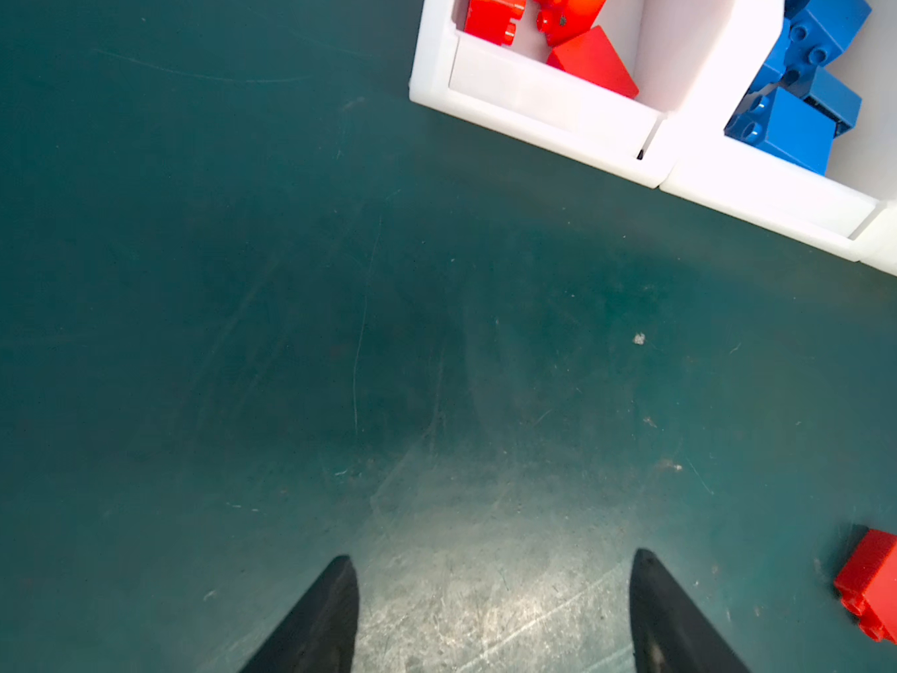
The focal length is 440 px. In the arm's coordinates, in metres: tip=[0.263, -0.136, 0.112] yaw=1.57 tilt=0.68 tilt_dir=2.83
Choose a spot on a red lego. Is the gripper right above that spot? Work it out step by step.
Red lego: at (885, 586)
Going straight down, the gripper lands at: (438, 457)
Offset right in the picture ≈ 0.223 m
Offset up in the picture ≈ -0.066 m
Picture right, in the arm's axes = (cos(yaw), sin(yaw)) = (cos(1.57), sin(1.57)) = (0.001, 1.000)
Picture up, in the arm's axes = (-sin(yaw), cos(yaw)) = (-1.000, 0.001)
Move = offset right * picture right + offset up * picture up = 0.223 * (0.001, 1.000) + (-0.066) * (-1.000, 0.001) = (0.066, 0.223) m
Target = tip + move = (0.263, -0.136) + (0.066, 0.223) = (0.329, 0.087) m
Distance to move = sqrt(0.066^2 + 0.223^2) = 0.233 m
Lined up (within 0.02 m)? 0.233 >= 0.02, so no
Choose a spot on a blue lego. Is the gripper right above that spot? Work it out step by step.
Blue lego: at (819, 87)
Going straight down, the gripper lands at: (438, 457)
Offset right in the picture ≈ 0.185 m
Offset up in the picture ≈ 0.165 m
Picture right, in the arm's axes = (cos(yaw), sin(yaw)) = (cos(1.57), sin(1.57)) = (0.001, 1.000)
Picture up, in the arm's axes = (-sin(yaw), cos(yaw)) = (-1.000, 0.001)
Move = offset right * picture right + offset up * picture up = 0.185 * (0.001, 1.000) + 0.165 * (-1.000, 0.001) = (-0.165, 0.185) m
Target = tip + move = (0.263, -0.136) + (-0.165, 0.185) = (0.098, 0.049) m
Distance to move = sqrt((-0.165)^2 + 0.185^2) = 0.248 m
Lined up (within 0.02 m)? 0.248 >= 0.02, so no
